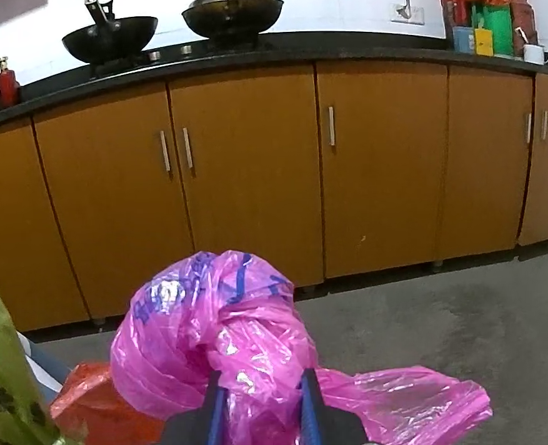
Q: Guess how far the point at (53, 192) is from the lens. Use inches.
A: About 36.7 in.
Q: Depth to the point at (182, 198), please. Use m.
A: About 1.012 m.
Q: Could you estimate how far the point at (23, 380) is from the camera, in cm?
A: About 13.2 cm.
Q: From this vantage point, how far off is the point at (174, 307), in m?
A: About 0.118 m.
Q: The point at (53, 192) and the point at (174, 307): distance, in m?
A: About 1.001 m.
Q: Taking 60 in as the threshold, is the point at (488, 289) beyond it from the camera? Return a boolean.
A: False
